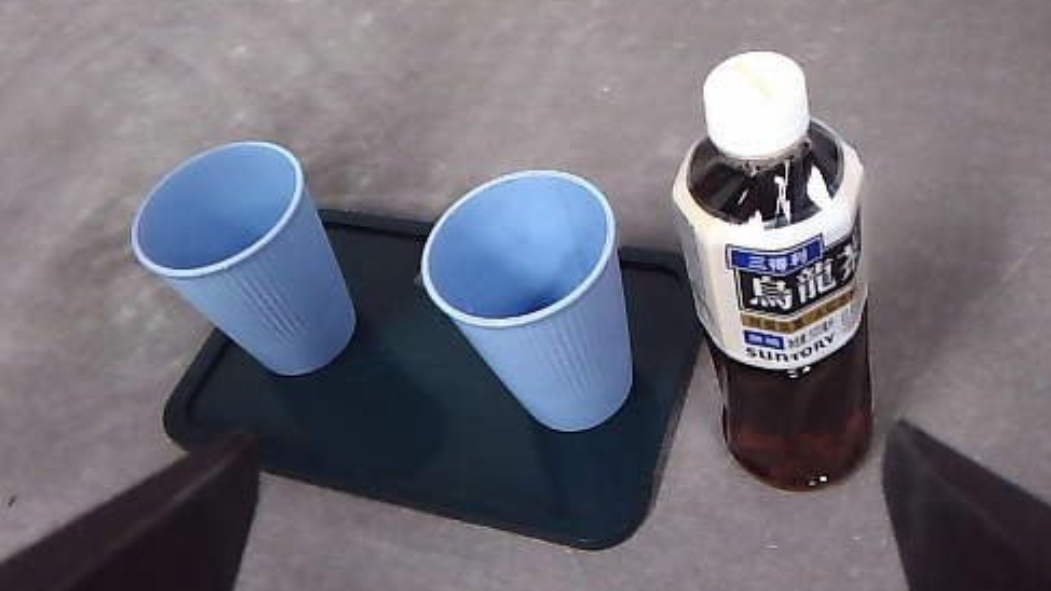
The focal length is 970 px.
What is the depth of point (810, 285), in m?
0.316
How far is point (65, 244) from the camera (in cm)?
62.7
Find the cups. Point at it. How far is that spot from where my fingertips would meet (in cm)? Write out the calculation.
Where the fingertips would meet: at (577, 456), depth ~ 12.3 cm
Cups: at (244, 259), depth ~ 43.6 cm
Ahead = object depth - fingertip depth = 43.6 - 12.3 = 31.3 cm
Right of the fingertips ~ -14.6 cm
Down from the fingertips ~ -1.3 cm
Total distance = sqrt(ahead**2 + right**2 + down**2) = sqrt(31.3**2 + (-14.6)**2 + (-1.3)**2) = 34.6 cm
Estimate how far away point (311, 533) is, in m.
0.457
